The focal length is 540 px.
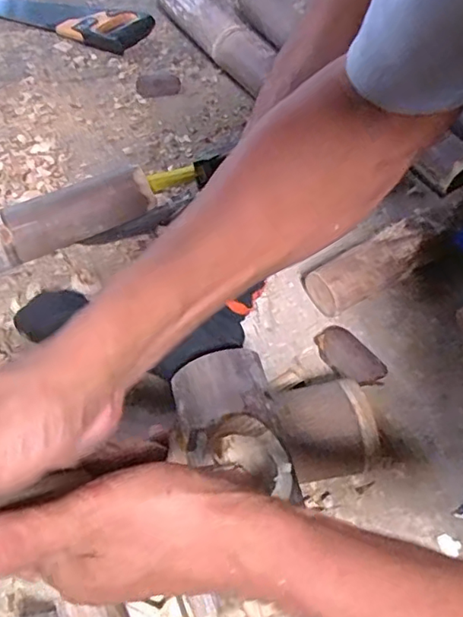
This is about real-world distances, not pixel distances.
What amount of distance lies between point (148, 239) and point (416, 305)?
0.33 meters

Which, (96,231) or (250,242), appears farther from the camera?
(96,231)

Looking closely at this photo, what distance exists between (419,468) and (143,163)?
493 mm

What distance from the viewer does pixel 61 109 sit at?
0.78 m

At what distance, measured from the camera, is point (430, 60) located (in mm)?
261

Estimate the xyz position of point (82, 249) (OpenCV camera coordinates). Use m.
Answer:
(-0.181, -0.074, 0.646)

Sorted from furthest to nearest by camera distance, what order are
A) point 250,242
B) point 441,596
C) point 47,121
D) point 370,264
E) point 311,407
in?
point 47,121 > point 370,264 > point 311,407 > point 250,242 > point 441,596

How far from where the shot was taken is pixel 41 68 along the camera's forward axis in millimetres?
831

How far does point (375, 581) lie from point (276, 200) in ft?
0.60

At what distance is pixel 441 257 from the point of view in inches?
24.98

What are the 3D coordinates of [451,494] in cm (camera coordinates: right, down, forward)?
(19.7, 16.2, 52.9)

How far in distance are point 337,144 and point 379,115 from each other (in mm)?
30

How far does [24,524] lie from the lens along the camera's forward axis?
0.831 ft

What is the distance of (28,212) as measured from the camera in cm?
57.5

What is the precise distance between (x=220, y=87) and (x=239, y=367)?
0.55 meters

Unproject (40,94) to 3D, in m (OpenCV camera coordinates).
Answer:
(-0.297, -0.332, 0.788)

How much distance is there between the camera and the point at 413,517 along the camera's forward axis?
51.7 cm

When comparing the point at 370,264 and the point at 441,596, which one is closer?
the point at 441,596

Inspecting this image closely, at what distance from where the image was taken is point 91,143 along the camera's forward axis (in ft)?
2.43

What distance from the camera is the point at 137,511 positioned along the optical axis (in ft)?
0.85

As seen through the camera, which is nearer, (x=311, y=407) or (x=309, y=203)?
(x=309, y=203)

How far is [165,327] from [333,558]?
5.04 inches

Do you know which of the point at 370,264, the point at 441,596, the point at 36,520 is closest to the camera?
the point at 441,596
